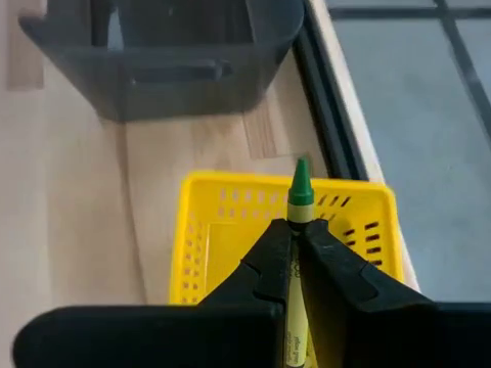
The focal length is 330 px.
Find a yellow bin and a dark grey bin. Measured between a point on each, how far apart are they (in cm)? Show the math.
Yellow bin: pixel (231, 202), depth: about 18.2 cm
Dark grey bin: pixel (161, 57), depth: about 16.2 cm
Difference in the image plane: about 7.9 cm
Depth difference = 18.2 - 16.2 = 2.0 cm
Straight-line distance = sqrt(difference in the image plane^2 + depth difference^2) = sqrt(7.9^2 + 2.0^2) = 8.1 cm
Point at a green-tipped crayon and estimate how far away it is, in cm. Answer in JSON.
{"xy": [302, 193], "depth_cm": 10.1}
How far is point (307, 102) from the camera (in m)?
0.24
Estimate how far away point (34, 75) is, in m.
0.22
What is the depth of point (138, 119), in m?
0.22
